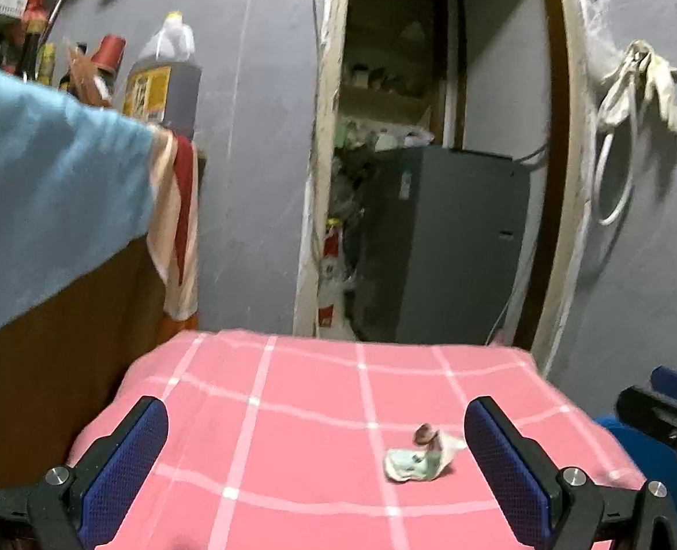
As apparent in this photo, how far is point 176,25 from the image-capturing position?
44.2 centimetres

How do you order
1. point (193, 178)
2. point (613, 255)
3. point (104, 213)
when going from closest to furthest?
point (104, 213) → point (193, 178) → point (613, 255)

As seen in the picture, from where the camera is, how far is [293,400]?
0.300 m

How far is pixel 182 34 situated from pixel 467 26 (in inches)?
72.20

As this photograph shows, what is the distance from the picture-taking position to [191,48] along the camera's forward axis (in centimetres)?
45.1

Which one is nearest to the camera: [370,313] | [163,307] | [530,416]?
[530,416]

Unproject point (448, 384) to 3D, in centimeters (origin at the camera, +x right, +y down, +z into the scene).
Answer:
(12.5, 12.1, 37.3)

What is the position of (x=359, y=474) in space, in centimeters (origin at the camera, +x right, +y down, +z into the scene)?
(1.7, 14.3, 22.6)

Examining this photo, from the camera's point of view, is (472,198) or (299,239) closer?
(299,239)

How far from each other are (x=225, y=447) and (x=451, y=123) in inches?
79.97

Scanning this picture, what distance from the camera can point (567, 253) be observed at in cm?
85.2

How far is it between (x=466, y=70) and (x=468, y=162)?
1000 millimetres

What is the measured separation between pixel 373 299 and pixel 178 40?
1.196m

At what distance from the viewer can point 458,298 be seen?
122.2 centimetres

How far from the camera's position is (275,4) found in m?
0.566

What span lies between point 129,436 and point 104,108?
592 millimetres

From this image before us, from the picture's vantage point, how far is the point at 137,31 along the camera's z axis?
522 mm

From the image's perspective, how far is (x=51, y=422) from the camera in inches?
6.38

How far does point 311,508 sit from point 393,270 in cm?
111.5

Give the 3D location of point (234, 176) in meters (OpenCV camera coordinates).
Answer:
(-0.199, -0.193, 0.650)

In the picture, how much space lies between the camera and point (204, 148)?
622 mm

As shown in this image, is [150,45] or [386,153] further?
[386,153]

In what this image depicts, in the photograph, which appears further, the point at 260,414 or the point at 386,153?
the point at 386,153
